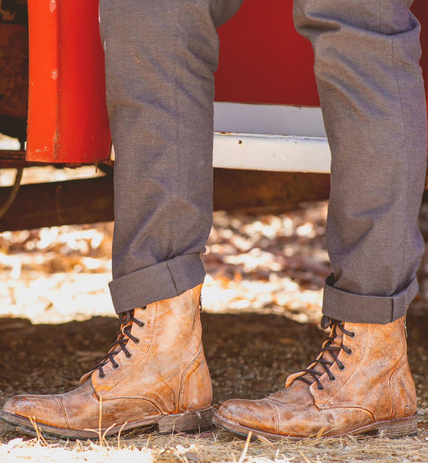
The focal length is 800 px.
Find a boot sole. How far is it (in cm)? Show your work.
Position in the image: (378, 427)
Endpoints: (215, 424), (416, 428)
Apparent size = sqrt((416 - 215)^2 + (428 - 424)^2) = 201 px
Actual size ≈ 31.1 cm
Distance = focal length * actual size / apparent size = 800 * 31.1 / 201 = 123.8 cm
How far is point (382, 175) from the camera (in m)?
1.17
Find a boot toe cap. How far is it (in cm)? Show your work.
Position in the image: (38, 409)
Endpoints: (5, 402), (64, 415)
Apparent size = sqrt((64 - 5)^2 + (415 - 402)^2) = 60 px
Actual size ≈ 8.9 cm
Distance = focal length * actual size / apparent size = 800 * 8.9 / 60 = 118.7 cm
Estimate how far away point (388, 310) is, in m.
1.19
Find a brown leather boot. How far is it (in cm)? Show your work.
Position in the image: (338, 390)
Endpoints: (223, 427), (407, 364)
Apparent size = sqrt((407 - 223)^2 + (427 - 364)^2) = 194 px
Actual size ≈ 29.6 cm
Distance = focal length * actual size / apparent size = 800 * 29.6 / 194 = 122.1 cm
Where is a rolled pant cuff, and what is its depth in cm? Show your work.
Position in the image: (366, 305)
Endpoints: (322, 303), (407, 305)
Apparent size = sqrt((407 - 322)^2 + (305 - 303)^2) = 85 px
Actual size ≈ 12.8 cm
Distance = focal length * actual size / apparent size = 800 * 12.8 / 85 = 120.5 cm
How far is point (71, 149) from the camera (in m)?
1.33
